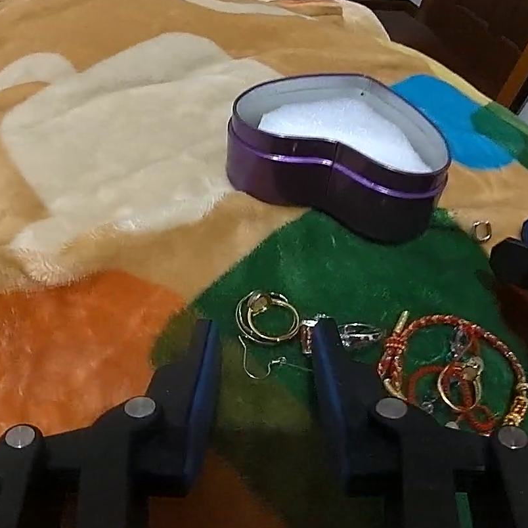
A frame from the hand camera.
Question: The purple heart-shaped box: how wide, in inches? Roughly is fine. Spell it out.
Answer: Four inches

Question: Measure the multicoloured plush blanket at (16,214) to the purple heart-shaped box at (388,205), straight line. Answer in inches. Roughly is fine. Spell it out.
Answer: Six inches

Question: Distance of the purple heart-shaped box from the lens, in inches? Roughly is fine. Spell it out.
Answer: Six inches

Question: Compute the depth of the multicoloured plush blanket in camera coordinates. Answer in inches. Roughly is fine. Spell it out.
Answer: Six inches

